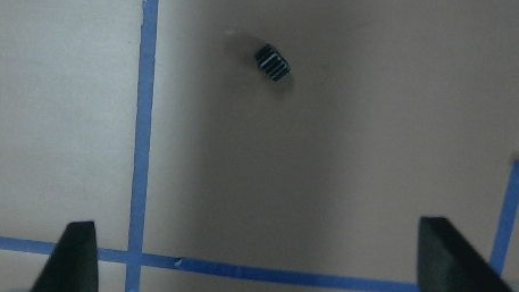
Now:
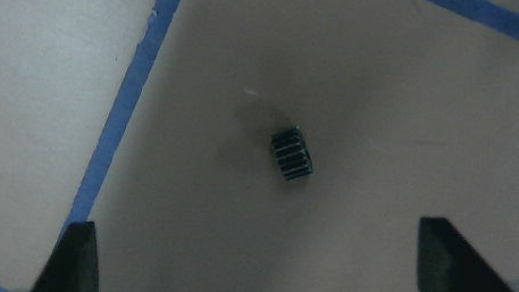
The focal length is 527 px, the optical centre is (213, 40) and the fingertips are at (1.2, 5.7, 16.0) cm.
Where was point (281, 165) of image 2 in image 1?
[268, 73]
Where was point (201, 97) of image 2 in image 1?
[197, 48]
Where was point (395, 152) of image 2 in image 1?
[346, 38]
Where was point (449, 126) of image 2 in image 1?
[376, 6]
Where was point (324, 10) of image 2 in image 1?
out of view
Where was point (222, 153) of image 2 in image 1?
[225, 84]
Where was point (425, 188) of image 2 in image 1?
[378, 58]
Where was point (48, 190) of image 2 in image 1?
[113, 157]
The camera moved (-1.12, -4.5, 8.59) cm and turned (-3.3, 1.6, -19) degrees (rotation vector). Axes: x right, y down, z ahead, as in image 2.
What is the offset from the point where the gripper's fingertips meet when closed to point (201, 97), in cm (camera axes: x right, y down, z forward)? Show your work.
Same point in image 1: (197, 48)
Lens distortion: small
Without the rotation = (197, 48) rotated by (3.3, -1.6, 19) degrees = (186, 10)
Disparity in y = 10 - 97 = -87 px
Pixels from centre = 10 - 40 = -30 px
Depth = (focal length · move down - pixels from centre · move ahead) / disparity = (527 · (-4.5) - (-30) · 8.59) / (-87) = (-2371.5 - (-257.7)) / (-87) = -2113.8 / (-87) = 24.3 cm
Right of the camera = (x - centre x) · depth / focal length = (201 - 213) · 24.3 / 527 = -0.6 cm
Down from the camera = (y - centre y) · depth / focal length = (97 - 40) · 24.3 / 527 = 2.6 cm
Offset = (right, down, depth) - fingertips = (-0.6, 2.6, 24.3) - (1.2, 5.7, 16.0) = (-1.8, -3.1, 8.3) cm
Between the fingers? no
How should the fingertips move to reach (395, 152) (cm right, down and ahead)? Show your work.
Same point in image 1: (346, 38)
Lens distortion: small
Without the rotation = (346, 38) rotated by (3.3, -1.6, 19) degrees = (329, 49)
Disparity in y = 49 - 152 = -103 px
Pixels from centre = 49 - 40 = 9 px
Depth = (focal length · move down - pixels from centre · move ahead) / disparity = (527 · (-4.5) - 9 · 8.59) / (-103) = (-2371.5 - 77.31) / (-103) = -2448.81 / (-103) = 23.8 cm
Right of the camera = (x - centre x) · depth / focal length = (395 - 213) · 23.8 / 527 = 8.2 cm
Down from the camera = (y - centre y) · depth / focal length = (152 - 40) · 23.8 / 527 = 5.1 cm
Offset = (right, down, depth) - fingertips = (8.2, 5.1, 23.8) - (1.2, 5.7, 16.0) = (7.0, -0.6, 7.8) cm
Between the fingers? no
